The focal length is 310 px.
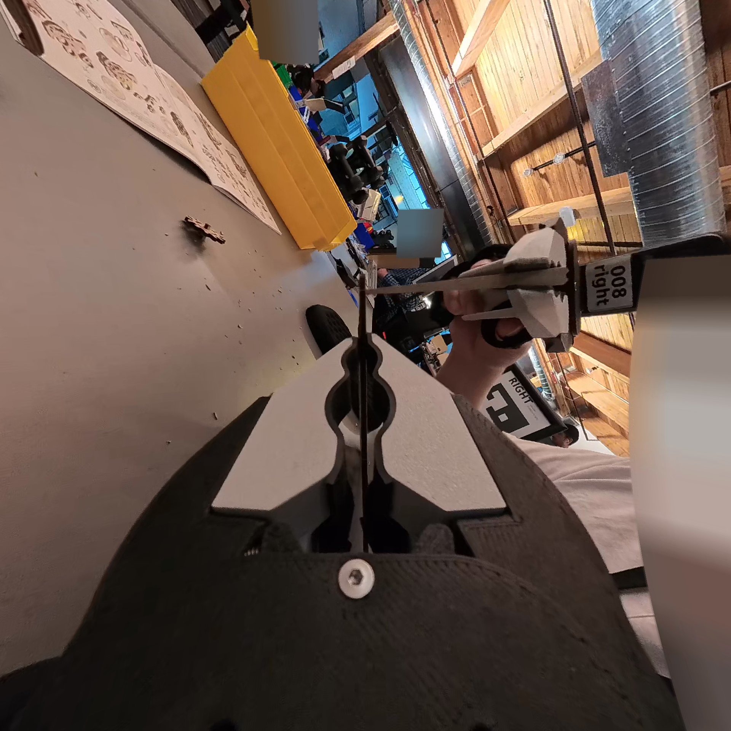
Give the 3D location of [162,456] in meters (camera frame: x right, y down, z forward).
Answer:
(-0.084, 0.038, 0.126)

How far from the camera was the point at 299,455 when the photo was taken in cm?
7.6

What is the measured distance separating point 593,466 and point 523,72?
18.555 ft

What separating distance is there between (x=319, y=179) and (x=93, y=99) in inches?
12.66

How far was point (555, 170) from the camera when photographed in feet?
14.261

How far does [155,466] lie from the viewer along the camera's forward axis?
0.122 meters

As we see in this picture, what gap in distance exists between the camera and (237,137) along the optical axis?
47.1 centimetres

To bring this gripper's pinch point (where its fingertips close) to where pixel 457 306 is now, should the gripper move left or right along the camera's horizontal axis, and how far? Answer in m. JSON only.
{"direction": "right", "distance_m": 0.076}

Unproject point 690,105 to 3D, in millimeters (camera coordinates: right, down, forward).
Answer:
(1847, -1481, 1745)

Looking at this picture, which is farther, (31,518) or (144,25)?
(144,25)

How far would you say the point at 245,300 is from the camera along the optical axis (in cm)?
25.9

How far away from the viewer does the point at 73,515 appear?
0.092 metres

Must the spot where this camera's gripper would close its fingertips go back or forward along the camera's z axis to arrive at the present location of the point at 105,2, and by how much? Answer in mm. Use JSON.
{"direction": "forward", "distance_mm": 104}

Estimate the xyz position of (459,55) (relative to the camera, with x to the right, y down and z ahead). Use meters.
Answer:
(1.349, -4.454, 4.410)

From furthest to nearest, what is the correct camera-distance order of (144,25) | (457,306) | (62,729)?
(144,25), (457,306), (62,729)

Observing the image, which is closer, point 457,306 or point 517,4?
point 457,306

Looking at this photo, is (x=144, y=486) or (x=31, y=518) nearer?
(x=31, y=518)

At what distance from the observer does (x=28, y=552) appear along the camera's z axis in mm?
80

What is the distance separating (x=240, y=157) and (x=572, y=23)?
4577 millimetres

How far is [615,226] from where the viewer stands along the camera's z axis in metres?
3.723

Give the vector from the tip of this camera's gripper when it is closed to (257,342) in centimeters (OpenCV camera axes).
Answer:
(-8.5, -0.4, 9.0)

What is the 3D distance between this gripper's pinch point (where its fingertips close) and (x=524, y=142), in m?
6.136

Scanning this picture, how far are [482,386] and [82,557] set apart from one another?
0.315 meters

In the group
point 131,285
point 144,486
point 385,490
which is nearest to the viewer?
point 385,490

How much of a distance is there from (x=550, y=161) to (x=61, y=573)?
5505 mm

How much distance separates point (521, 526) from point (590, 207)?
15.046 ft

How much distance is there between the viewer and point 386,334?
2493 millimetres
